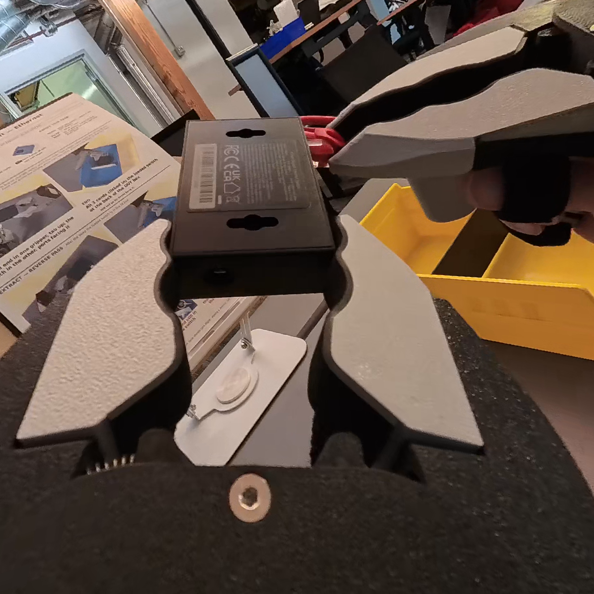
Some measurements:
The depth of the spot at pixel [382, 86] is 0.16 metres.
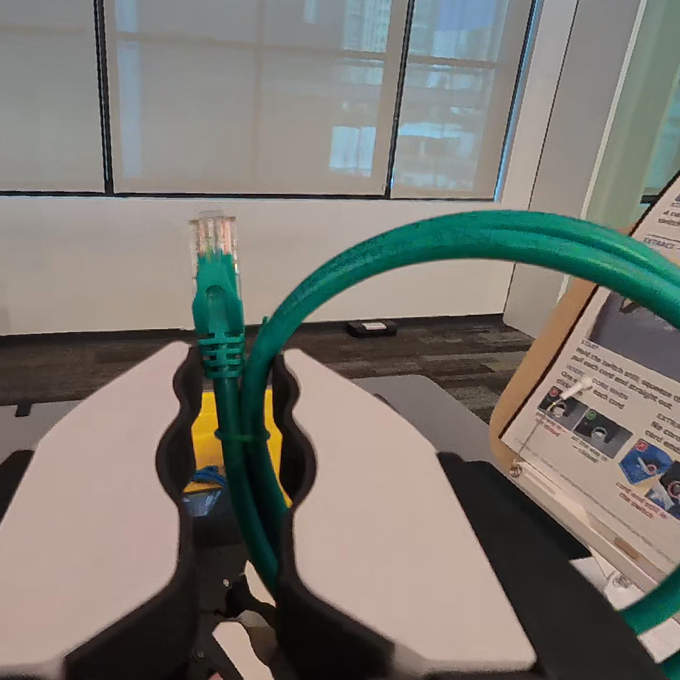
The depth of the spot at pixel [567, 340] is 0.53 metres.
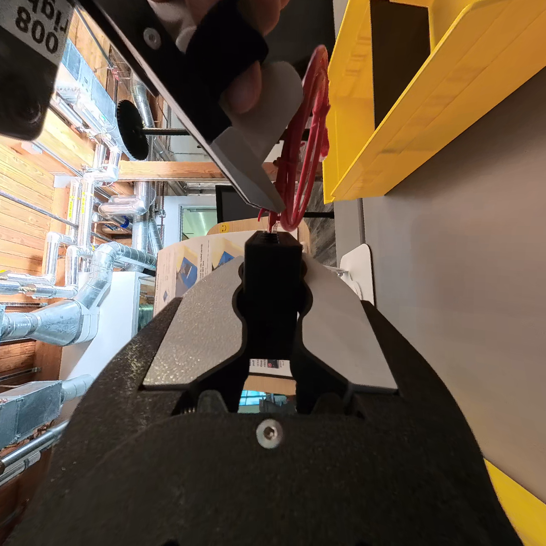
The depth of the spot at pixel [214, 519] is 0.04 metres.
